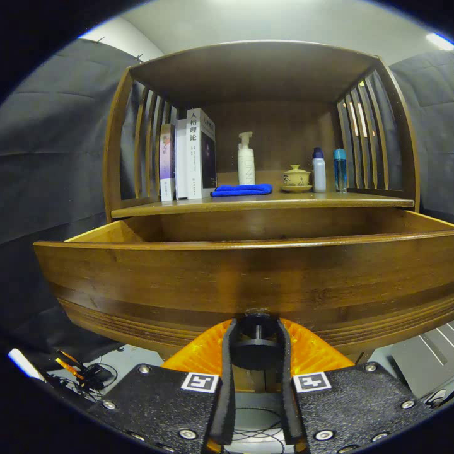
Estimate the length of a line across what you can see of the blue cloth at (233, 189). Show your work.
Real size: about 14.7 cm
Opposite edges: (212, 191), (271, 188)
Size in pixels = sqrt((271 - 212)^2 + (191 - 188)^2) = 59 px
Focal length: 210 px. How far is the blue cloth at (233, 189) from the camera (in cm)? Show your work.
Depth = focal length * real size / size in pixels = 210 * 14.7 / 59 = 52.3 cm
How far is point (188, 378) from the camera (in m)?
0.06
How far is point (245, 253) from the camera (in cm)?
13.7
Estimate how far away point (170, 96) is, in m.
0.45
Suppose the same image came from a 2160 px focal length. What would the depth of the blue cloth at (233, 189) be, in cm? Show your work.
Depth = focal length * real size / size in pixels = 2160 * 14.7 / 59 = 538.2 cm
